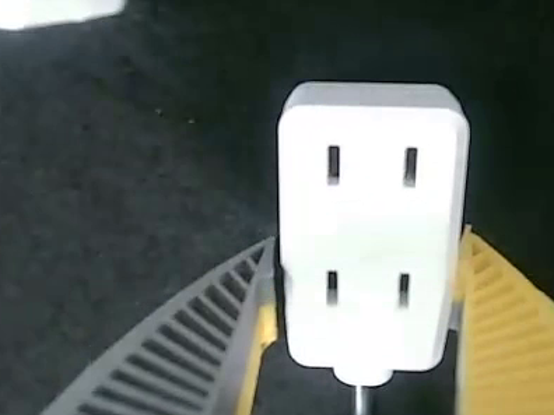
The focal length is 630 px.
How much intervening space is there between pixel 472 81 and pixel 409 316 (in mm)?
43

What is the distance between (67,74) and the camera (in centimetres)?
11.5

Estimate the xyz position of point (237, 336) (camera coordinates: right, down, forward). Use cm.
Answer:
(-0.6, 2.0, 10.0)

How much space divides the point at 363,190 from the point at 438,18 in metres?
0.032

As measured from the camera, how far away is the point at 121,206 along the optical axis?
0.417ft

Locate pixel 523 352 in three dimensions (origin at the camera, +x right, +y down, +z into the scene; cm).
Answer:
(3.6, 2.1, 9.2)

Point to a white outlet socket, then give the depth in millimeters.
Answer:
[370,210], 105 millimeters

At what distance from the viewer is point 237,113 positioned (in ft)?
0.378

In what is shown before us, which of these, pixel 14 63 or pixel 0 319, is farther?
pixel 0 319

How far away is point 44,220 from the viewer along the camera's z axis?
13.0 centimetres

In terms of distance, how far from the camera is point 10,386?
0.498 ft

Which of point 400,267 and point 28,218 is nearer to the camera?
point 400,267

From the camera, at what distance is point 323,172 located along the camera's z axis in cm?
10.3

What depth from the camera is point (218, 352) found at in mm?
97

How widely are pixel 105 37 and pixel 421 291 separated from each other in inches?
2.78

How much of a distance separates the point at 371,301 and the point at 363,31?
47mm

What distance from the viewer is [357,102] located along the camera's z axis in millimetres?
98
